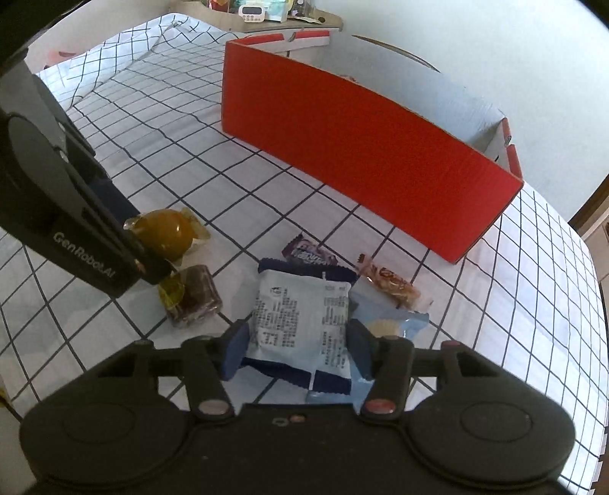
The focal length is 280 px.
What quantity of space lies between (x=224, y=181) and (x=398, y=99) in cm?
27.6

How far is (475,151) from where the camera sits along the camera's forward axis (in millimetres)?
152

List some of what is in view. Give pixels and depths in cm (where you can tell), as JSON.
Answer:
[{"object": "wooden shelf", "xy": [266, 24], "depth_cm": 62.0}, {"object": "small white timer", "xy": [251, 10]}]

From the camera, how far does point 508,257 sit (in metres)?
0.26

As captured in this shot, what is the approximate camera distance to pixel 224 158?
26.0cm

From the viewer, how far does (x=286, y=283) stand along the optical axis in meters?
0.16

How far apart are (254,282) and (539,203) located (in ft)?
1.70

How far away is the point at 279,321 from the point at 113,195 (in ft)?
0.45

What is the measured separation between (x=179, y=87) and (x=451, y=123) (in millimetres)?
399

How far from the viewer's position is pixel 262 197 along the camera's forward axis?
23.8cm

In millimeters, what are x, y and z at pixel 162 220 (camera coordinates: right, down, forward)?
(-91, -26, 172)

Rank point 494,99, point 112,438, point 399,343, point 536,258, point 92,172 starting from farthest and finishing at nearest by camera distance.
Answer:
point 494,99 > point 536,258 > point 92,172 > point 399,343 > point 112,438

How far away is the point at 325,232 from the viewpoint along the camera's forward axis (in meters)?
0.23

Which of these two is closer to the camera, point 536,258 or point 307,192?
point 307,192

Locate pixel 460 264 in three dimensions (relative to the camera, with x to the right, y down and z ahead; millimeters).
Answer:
(154, 5, 239)

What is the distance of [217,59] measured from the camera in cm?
43.5

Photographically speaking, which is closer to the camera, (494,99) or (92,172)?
(92,172)

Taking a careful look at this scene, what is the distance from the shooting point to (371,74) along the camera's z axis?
0.33 metres
